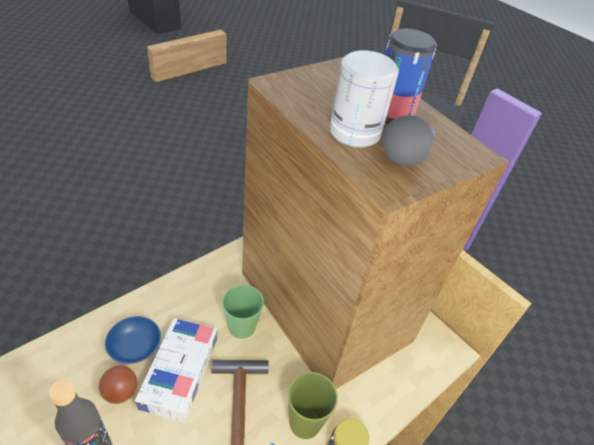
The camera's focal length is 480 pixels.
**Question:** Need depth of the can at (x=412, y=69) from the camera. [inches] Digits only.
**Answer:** 25.8

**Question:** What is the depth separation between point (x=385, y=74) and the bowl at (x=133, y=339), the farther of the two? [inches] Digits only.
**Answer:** 14.4

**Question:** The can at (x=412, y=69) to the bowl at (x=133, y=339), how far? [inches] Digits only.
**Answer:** 28.7

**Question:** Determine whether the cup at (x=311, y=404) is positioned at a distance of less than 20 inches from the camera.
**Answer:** Nope.

